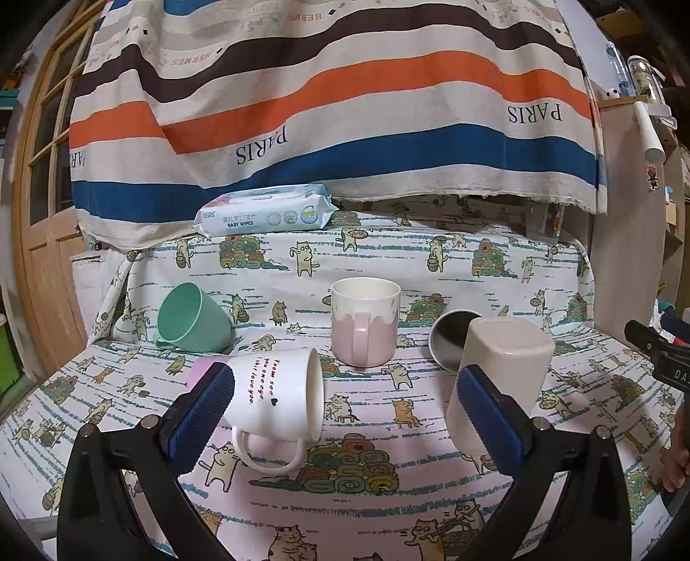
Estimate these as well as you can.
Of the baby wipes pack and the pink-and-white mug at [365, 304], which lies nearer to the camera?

The pink-and-white mug

